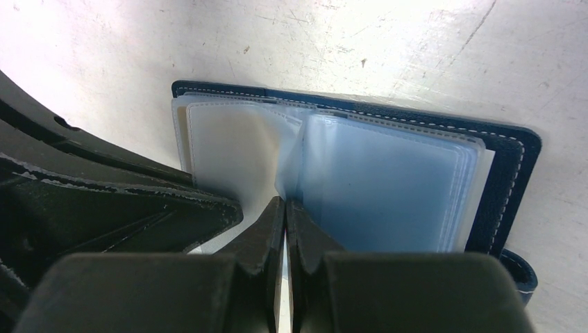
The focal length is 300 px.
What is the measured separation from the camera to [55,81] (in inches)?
9.56

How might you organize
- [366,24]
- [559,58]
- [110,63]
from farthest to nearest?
[110,63]
[366,24]
[559,58]

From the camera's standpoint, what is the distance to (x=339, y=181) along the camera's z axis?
0.123m

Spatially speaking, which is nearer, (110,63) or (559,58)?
(559,58)

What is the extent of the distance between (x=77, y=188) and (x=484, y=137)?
136 millimetres

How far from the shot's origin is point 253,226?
10.2 centimetres

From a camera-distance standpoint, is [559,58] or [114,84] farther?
[114,84]

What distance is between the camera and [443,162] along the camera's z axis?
0.330 feet

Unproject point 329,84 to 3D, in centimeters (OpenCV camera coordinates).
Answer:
(1.4, -3.3, 12.1)

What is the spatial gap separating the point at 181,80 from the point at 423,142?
12.8cm

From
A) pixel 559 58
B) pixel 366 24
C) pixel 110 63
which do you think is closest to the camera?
pixel 559 58

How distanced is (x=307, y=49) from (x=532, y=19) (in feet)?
0.233

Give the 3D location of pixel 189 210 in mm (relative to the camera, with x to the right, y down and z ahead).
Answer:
(-45, 19, 130)

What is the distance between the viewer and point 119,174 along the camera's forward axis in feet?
0.366

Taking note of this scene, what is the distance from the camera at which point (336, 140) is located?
119 mm

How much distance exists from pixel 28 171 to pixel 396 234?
0.124 m

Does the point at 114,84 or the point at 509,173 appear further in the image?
the point at 114,84

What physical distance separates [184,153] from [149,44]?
0.066 metres

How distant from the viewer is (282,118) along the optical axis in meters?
0.129

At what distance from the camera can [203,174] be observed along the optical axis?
15.4 cm

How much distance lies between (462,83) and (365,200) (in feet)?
0.174

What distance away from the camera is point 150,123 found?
19.3 cm

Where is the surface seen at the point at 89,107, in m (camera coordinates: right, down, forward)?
(-0.157, -0.045, 0.228)
